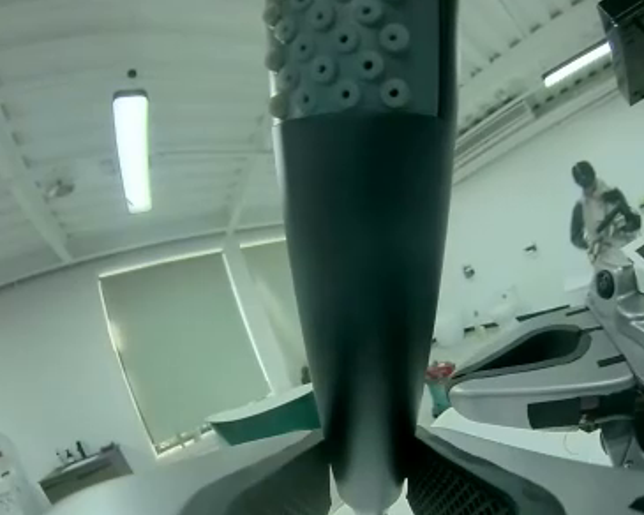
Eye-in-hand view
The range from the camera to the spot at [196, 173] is 257 centimetres.
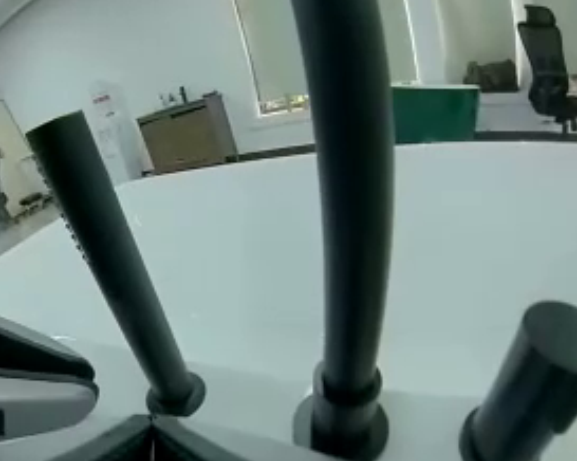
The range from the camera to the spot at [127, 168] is 344 centimetres.
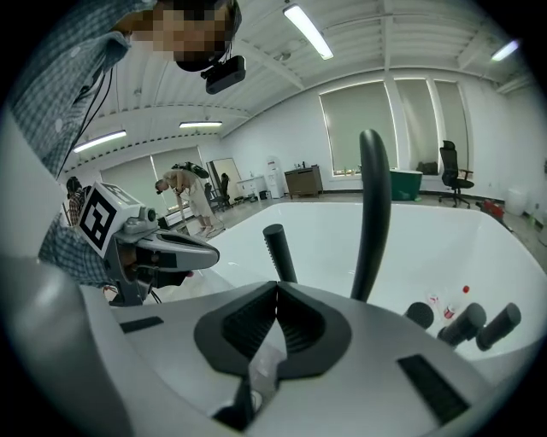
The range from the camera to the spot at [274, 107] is 307 centimetres.
